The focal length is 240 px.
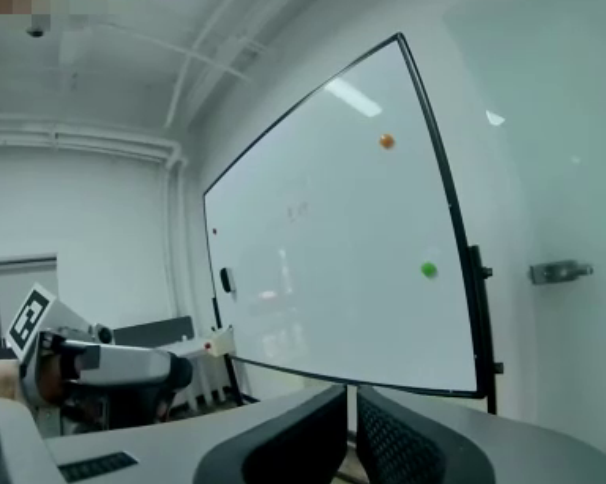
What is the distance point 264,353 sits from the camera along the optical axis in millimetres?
926

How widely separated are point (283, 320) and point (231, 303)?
0.39m

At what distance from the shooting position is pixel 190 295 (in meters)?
2.55

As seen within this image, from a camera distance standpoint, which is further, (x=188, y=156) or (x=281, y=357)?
(x=188, y=156)

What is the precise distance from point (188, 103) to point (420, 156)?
307.6 cm

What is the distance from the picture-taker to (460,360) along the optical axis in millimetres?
390

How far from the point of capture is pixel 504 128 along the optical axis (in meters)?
0.69

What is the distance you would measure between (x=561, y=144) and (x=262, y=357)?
1425mm

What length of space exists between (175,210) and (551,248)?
322.8 centimetres

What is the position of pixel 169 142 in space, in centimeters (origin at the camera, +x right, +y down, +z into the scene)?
(-150.3, -110.0, 252.4)

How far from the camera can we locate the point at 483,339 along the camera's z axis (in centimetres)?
34.9

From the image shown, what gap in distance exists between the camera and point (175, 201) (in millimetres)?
2757

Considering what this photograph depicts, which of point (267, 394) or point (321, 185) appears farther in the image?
point (267, 394)

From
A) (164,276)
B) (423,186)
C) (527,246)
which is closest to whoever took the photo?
(423,186)

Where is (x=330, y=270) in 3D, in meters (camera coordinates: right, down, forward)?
(0.075, 0.079, 0.655)

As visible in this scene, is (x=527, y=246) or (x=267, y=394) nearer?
(x=527, y=246)

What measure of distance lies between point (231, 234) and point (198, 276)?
70.26 inches

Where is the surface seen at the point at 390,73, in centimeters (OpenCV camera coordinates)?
(19.9, -43.4, 51.3)

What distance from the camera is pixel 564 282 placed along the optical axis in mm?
514

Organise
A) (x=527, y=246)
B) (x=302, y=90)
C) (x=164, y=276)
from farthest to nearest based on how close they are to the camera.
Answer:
(x=164, y=276) > (x=302, y=90) > (x=527, y=246)

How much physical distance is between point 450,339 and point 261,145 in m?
0.90

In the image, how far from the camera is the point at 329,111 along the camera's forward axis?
0.66m

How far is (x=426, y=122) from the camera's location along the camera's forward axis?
1.475ft
